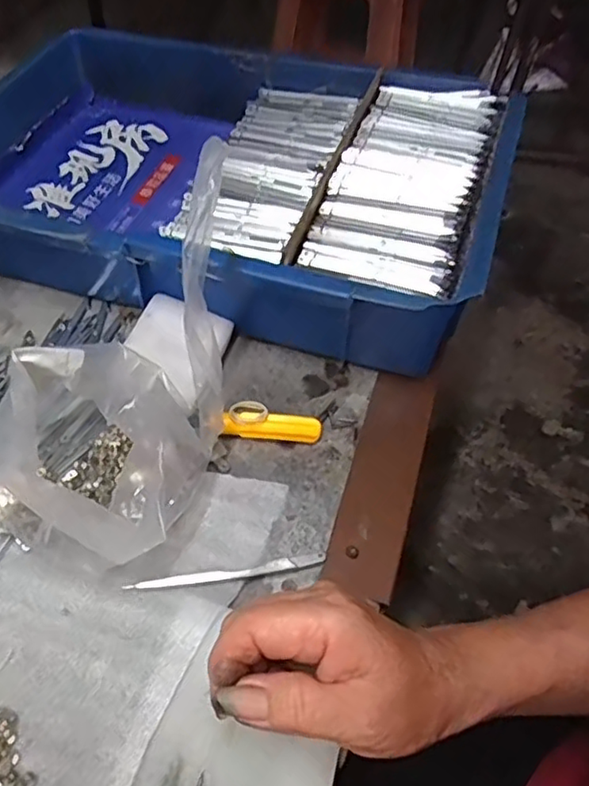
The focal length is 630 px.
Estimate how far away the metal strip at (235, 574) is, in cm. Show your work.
Opposite edges: (128, 590), (325, 559)
Real size ≈ 10.7 cm
Size in pixels = √((325 − 128)² + (590 − 559)²) = 199 px
Depth = focal length × real size ÷ size in pixels = 630 × 10.7 ÷ 199 = 33.9 cm
